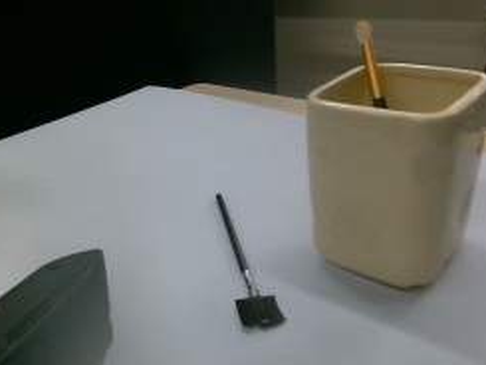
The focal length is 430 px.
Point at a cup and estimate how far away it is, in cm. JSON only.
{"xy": [393, 157], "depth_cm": 20.8}
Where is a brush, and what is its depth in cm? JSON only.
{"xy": [364, 26], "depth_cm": 26.2}
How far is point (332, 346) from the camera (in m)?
0.23
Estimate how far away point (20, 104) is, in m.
0.82
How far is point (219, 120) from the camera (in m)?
0.54
